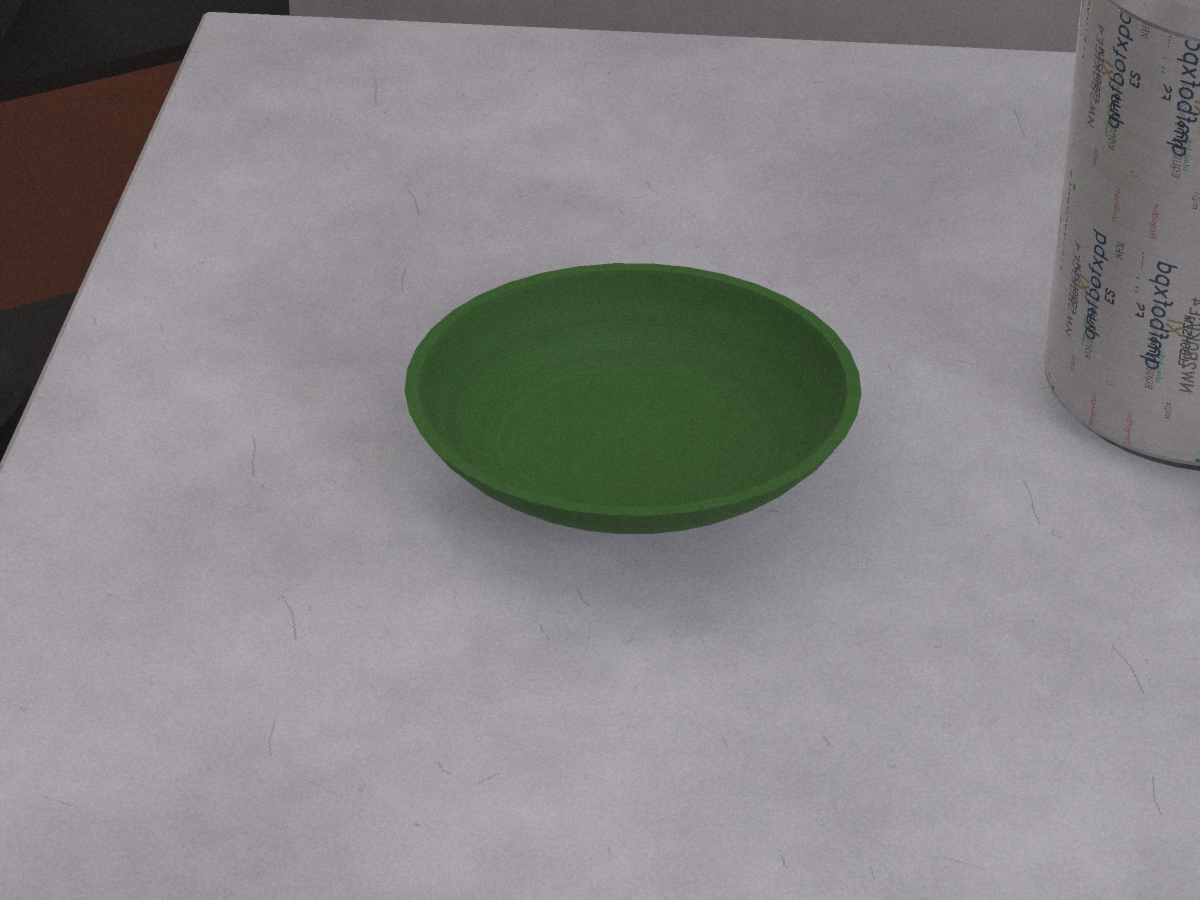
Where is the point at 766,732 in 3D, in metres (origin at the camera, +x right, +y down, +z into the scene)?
(0.033, 0.056, 0.596)

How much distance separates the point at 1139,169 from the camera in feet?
2.079

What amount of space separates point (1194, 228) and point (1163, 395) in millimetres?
43

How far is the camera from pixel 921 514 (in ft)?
2.153

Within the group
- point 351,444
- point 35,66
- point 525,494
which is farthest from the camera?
point 35,66

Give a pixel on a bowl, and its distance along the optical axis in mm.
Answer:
(632, 395), 687 mm

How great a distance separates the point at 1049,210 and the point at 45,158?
5.908ft

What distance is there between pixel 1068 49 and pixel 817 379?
0.378m

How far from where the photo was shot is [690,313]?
0.697 meters

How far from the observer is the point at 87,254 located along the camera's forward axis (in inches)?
92.16

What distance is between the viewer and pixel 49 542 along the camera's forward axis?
0.647 metres

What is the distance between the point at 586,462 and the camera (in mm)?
665

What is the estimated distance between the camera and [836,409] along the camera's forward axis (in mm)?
659

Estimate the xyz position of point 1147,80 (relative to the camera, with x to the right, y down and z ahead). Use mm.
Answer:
(112, -76, 622)

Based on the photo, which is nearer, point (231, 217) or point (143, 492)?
point (143, 492)

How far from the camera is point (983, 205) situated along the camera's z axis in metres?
0.765

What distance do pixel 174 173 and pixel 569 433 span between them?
160 millimetres

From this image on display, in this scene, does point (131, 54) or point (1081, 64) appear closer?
point (1081, 64)
